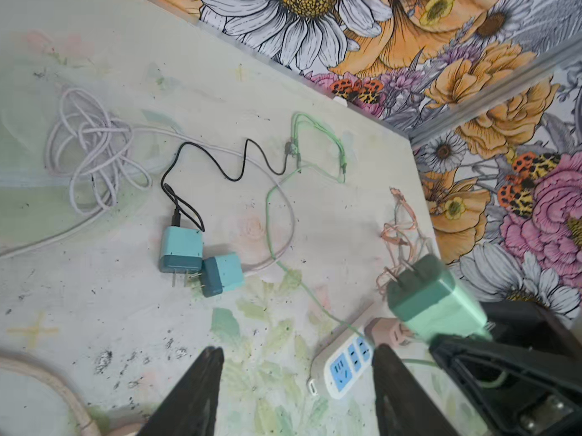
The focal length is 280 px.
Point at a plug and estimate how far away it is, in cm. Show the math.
Pixel: (220, 275)
Endpoints: (200, 279), (241, 270)
Span in pixels = √((241 − 200)² + (279 − 270)²) = 42 px
Physical span ≈ 4.8 cm
Depth = focal length × physical span ÷ span in pixels = 280 × 4.8 ÷ 42 = 32.0 cm
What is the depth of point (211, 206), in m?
0.38
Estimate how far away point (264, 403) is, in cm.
33.9
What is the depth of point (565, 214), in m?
0.63
